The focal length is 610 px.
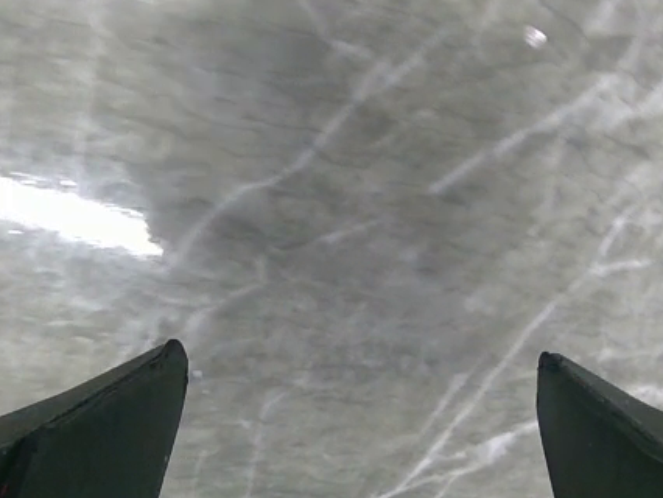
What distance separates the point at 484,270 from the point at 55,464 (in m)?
0.19

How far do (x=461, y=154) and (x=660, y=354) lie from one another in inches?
5.72

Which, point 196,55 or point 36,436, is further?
point 196,55

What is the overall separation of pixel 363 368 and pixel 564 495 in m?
0.14

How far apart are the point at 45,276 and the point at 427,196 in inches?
5.53

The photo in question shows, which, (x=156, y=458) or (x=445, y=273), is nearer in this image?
(x=156, y=458)

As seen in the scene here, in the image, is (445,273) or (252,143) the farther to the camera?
(445,273)

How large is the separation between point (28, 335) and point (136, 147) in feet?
0.27

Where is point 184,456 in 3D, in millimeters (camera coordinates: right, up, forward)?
(-61, -87, 255)

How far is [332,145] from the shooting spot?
221 mm

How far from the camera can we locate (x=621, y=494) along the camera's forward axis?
0.295ft

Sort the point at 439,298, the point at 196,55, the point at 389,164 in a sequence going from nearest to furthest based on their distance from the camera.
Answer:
the point at 196,55 → the point at 389,164 → the point at 439,298

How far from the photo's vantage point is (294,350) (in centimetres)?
24.6

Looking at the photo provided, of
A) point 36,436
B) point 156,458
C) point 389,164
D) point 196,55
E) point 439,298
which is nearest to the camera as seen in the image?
point 36,436

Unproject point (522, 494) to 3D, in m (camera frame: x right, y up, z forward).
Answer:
(0.096, -0.123, 0.291)

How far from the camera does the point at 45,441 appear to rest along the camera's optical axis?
0.299 feet

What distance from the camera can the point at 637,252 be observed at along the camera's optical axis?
255mm

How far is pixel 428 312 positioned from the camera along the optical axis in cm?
24.9

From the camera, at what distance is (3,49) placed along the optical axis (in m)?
0.20

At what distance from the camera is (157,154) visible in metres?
0.21

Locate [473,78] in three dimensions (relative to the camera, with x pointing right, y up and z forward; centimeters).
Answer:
(5.2, 6.1, 22.1)

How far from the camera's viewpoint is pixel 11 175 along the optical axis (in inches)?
8.25

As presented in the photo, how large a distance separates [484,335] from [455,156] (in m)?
0.08
